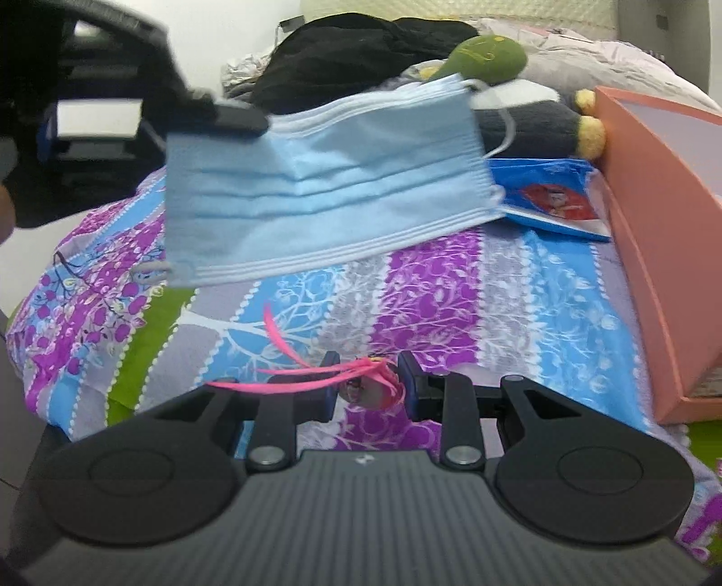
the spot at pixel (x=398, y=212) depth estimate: 6.5 inches
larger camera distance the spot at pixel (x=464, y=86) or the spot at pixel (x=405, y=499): The spot at pixel (x=464, y=86)
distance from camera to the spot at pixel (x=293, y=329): 10.1 inches
